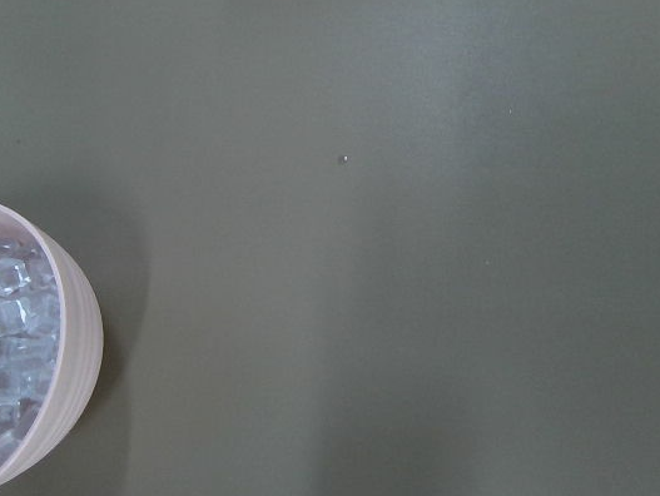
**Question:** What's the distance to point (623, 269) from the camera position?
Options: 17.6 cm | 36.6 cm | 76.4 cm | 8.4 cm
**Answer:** 36.6 cm

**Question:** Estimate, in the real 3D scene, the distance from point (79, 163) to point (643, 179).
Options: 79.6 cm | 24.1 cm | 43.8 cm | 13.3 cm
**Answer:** 43.8 cm

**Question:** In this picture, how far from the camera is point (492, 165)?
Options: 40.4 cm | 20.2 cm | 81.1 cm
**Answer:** 40.4 cm

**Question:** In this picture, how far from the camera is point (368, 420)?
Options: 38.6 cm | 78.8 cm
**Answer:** 38.6 cm

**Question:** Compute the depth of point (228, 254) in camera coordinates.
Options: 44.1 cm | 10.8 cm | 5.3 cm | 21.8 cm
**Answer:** 44.1 cm

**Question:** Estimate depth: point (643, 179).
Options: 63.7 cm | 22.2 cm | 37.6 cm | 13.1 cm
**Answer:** 37.6 cm

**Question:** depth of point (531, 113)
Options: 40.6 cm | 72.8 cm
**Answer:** 40.6 cm

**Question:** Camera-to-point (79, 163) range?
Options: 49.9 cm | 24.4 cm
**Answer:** 49.9 cm

